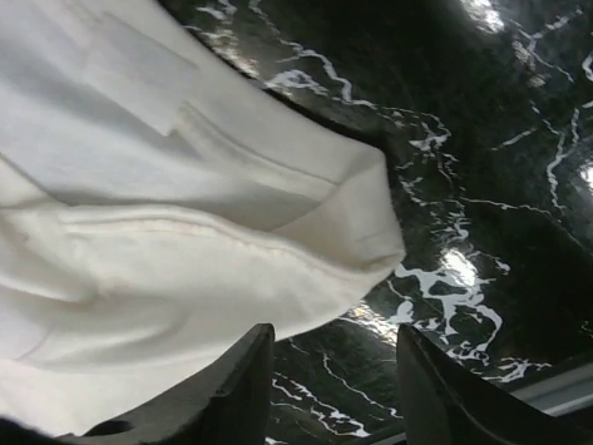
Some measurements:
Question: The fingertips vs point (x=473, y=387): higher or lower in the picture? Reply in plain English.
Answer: The fingertips are higher in the picture.

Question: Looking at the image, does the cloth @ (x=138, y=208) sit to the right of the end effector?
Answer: nope

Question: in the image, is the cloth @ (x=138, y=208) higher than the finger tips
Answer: Yep.

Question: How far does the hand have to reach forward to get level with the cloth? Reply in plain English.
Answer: The remaining forward travel before the fingers are even with the cloth is 0.068m.

